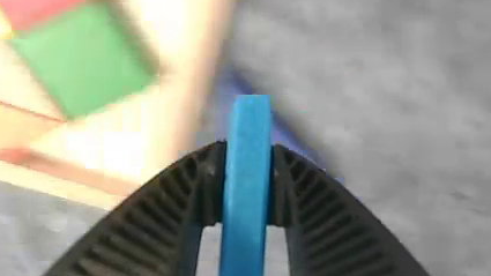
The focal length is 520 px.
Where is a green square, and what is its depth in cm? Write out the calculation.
Location: (83, 56)
Endpoints: (57, 16), (111, 102)
Size in pixels = √((111 − 57)² + (102 − 16)²) = 102 px
True size ≈ 3.4 cm
Distance from the camera = focal length × true size / size in pixels = 520 × 3.4 / 102 = 17.3 cm
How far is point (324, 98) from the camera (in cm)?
19.2
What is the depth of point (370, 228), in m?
0.097
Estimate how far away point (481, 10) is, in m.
0.177
